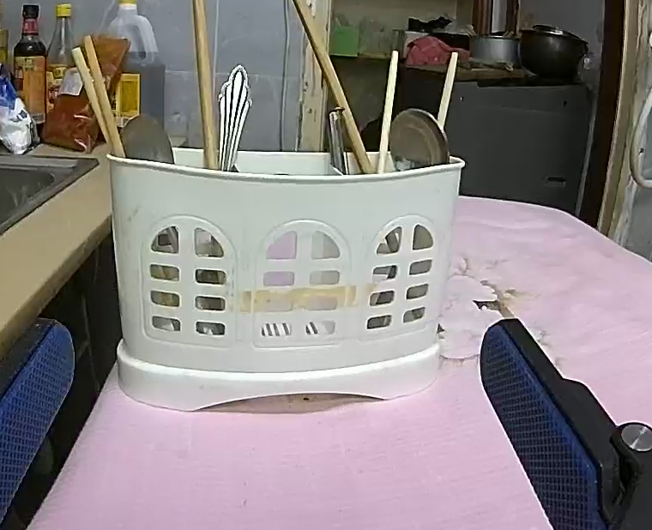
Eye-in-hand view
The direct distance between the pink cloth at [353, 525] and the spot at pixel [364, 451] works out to 0.049 meters.
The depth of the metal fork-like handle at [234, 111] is 0.286 meters.
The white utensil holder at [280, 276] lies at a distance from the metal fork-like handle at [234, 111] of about 0.104 meters.
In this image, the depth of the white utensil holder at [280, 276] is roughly 0.247 meters.
